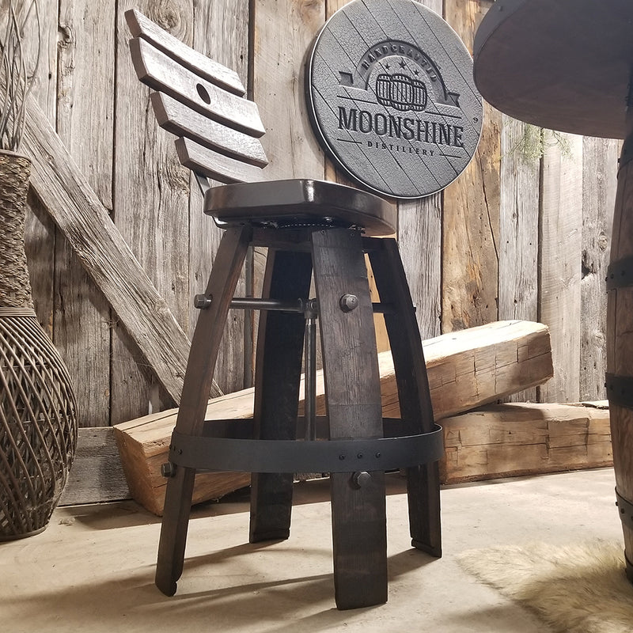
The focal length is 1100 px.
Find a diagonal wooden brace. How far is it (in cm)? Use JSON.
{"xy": [106, 252], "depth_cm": 277.5}
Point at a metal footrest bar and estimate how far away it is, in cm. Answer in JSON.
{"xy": [305, 453], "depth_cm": 183.7}
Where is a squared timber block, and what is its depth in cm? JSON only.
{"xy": [449, 387], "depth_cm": 287.5}
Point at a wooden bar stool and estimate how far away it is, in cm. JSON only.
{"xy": [287, 309], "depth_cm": 205.6}
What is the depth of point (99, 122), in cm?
279.7
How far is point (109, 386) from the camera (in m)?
2.793
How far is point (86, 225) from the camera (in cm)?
275.0
